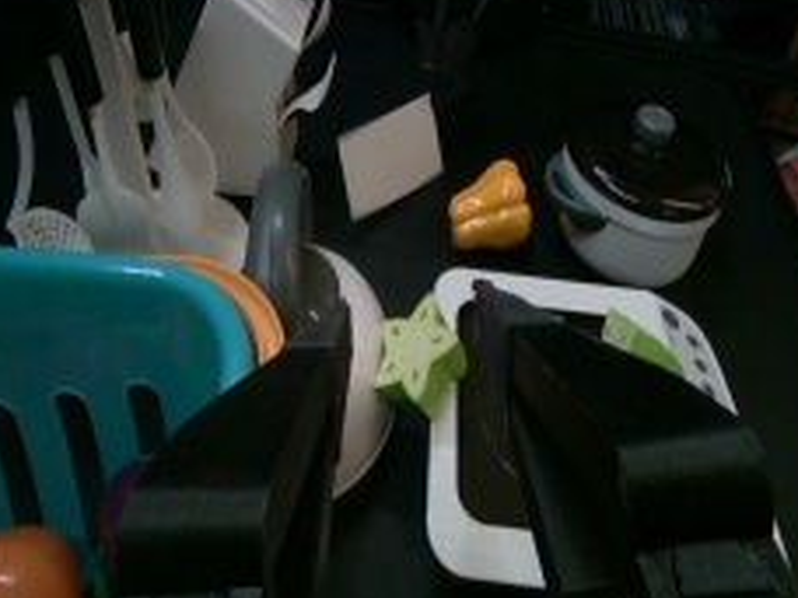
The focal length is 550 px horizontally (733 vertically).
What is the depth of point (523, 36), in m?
0.753
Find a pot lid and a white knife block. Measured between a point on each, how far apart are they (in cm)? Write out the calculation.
Pot lid: pixel (649, 162), depth ≈ 44.4 cm
White knife block: pixel (236, 78), depth ≈ 44.7 cm
Difference across the image ≈ 34.0 cm
Depth difference = 44.7 − 44.4 = 0.3 cm
Total distance = √(difference across the image² + depth difference²) = √(34.0² + 0.3²) = 34.0 cm
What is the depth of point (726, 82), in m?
0.734
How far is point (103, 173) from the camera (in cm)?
34.7
